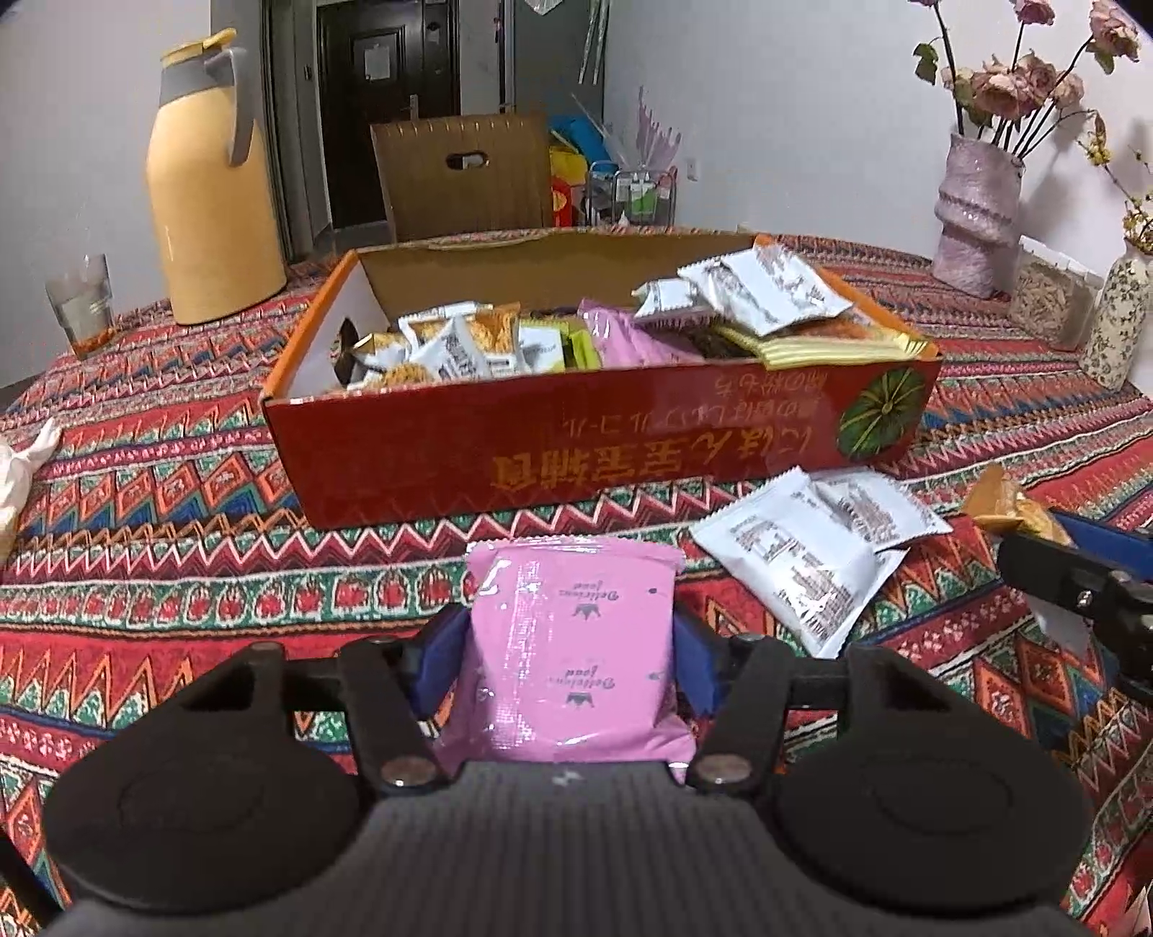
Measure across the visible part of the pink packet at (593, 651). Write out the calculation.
Actual span ≈ 5.2 cm
Endpoints: (466, 650), (672, 652)
Span in pixels = √((672 - 466)² + (652 - 650)²) = 206 px
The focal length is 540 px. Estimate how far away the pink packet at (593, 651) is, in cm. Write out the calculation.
Depth = focal length × actual span / span in pixels = 540 × 5.2 / 206 = 13.6 cm
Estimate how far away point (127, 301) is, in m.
2.037
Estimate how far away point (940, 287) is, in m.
0.596
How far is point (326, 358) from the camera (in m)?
0.252
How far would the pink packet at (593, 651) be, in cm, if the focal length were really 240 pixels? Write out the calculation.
Depth = focal length × actual span / span in pixels = 240 × 5.2 / 206 = 6.1 cm
